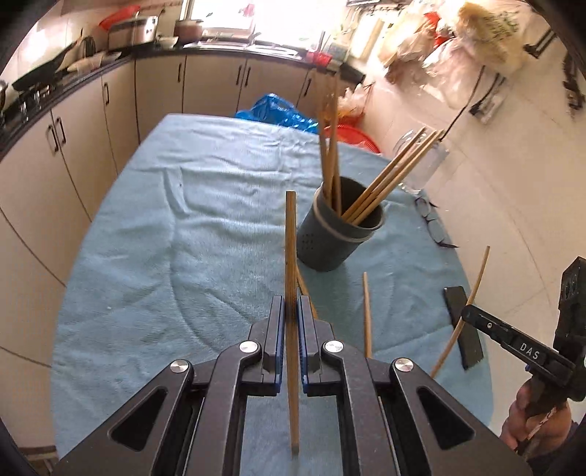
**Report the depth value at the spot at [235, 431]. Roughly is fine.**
Looks like 4 centimetres.

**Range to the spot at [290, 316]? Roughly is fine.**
Its depth is about 12 centimetres.

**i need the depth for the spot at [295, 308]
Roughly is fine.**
About 12 centimetres.

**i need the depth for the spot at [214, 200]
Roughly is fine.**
That's 31 centimetres.

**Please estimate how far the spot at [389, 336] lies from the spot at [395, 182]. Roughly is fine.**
Estimated: 20 centimetres.

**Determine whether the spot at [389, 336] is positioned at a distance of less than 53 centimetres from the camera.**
yep

